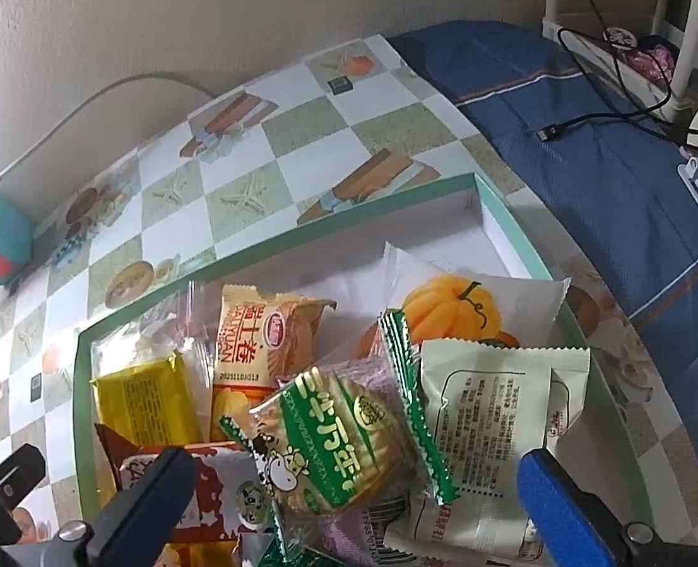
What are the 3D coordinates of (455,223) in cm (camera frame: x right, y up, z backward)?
(6.6, 3.8, -23.4)

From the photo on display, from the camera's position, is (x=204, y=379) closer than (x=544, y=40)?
Yes

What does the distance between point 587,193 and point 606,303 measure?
3.43 inches

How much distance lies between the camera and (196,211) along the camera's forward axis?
11.58 inches

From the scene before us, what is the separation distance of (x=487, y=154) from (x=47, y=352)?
39.6 cm

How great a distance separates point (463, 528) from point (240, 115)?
0.370 m

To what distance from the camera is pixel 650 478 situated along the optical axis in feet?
0.452

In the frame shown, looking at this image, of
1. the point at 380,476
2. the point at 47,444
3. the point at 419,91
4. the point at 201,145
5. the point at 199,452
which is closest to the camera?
the point at 380,476

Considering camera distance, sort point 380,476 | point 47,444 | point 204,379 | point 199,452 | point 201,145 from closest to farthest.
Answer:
point 380,476 < point 199,452 < point 204,379 < point 47,444 < point 201,145

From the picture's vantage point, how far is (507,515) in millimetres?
102

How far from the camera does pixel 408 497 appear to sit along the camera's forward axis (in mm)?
125

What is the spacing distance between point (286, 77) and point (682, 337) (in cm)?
39.7

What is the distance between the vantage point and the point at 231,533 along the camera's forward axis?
0.412ft

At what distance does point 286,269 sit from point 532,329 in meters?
0.144

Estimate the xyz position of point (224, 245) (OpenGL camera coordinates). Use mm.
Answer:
(-88, 28, -267)

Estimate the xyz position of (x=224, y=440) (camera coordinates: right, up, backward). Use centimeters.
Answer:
(-5.8, -7.1, -16.1)

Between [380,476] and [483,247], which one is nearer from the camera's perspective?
[380,476]

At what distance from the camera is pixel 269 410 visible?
126mm

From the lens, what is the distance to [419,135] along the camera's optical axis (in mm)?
281

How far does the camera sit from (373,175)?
0.882 feet

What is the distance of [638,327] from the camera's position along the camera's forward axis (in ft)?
0.590

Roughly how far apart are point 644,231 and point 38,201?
601 mm

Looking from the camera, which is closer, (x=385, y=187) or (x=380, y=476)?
(x=380, y=476)
